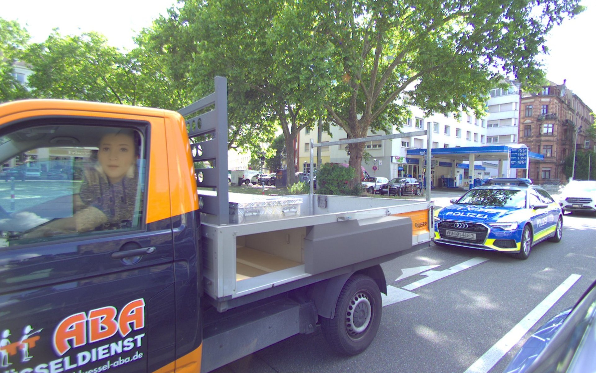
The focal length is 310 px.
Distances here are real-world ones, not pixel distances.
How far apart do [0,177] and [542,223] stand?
8787mm

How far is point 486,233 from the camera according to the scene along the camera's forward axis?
6.04 metres

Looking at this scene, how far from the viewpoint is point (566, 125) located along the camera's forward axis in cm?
5647

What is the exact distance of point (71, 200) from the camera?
1.91m

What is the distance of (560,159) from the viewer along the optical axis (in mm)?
56040

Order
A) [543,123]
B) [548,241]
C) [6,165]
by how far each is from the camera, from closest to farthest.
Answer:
1. [6,165]
2. [548,241]
3. [543,123]

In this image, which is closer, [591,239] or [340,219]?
[340,219]

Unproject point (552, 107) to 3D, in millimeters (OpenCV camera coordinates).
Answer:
(44289, -12464, 52743)

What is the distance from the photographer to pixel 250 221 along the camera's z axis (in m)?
4.16

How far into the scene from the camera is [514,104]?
54.9 metres

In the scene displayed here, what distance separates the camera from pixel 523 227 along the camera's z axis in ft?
19.6

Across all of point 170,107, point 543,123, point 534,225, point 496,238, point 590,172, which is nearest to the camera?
point 170,107

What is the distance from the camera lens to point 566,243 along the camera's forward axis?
7.75 meters

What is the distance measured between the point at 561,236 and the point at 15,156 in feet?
35.2

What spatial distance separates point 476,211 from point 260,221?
4.85m

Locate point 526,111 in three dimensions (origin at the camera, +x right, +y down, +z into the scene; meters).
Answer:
(41.11, -12.08, 54.36)

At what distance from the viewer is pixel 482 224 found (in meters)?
6.26

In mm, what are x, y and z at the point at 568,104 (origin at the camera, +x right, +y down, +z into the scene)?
(51383, -14157, 57597)

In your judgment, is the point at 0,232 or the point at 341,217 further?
the point at 341,217

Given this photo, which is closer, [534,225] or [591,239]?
[534,225]

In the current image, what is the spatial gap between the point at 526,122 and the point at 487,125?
600 cm

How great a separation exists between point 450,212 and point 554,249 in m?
2.54

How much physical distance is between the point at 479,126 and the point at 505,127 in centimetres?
531
